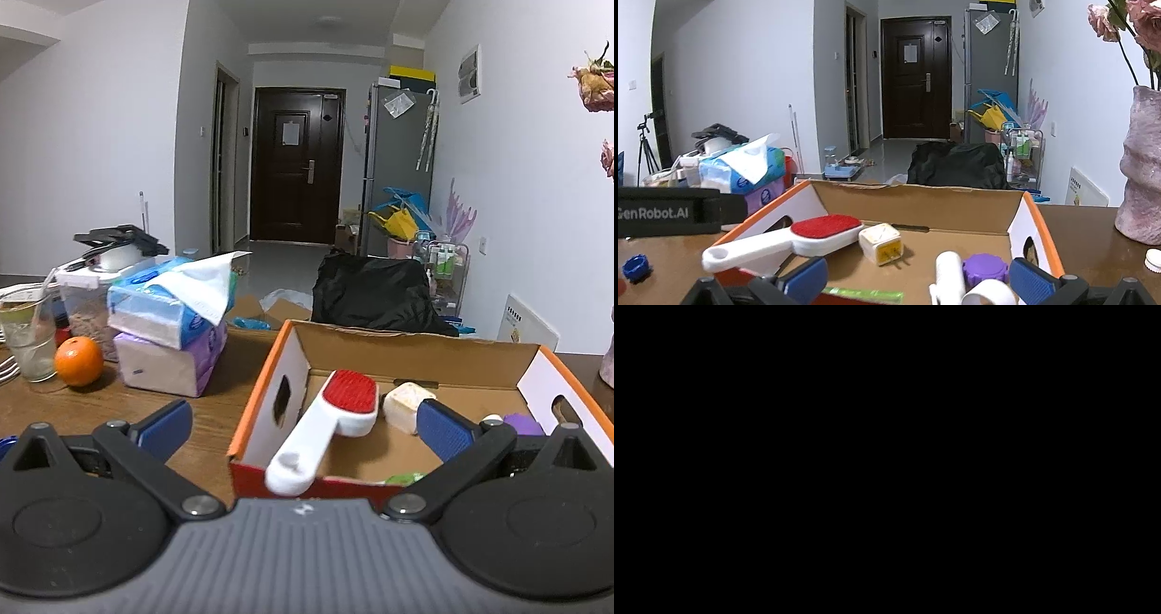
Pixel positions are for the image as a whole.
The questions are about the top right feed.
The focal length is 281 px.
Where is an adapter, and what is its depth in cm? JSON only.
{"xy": [880, 243], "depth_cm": 31.9}
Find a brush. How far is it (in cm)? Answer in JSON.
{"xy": [794, 241], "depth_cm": 27.4}
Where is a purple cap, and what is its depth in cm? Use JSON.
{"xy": [984, 267], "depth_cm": 29.5}
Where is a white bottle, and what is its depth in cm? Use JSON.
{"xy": [950, 273], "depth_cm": 27.3}
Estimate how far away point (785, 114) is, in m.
2.533
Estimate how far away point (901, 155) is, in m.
3.730
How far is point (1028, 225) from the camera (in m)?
0.314
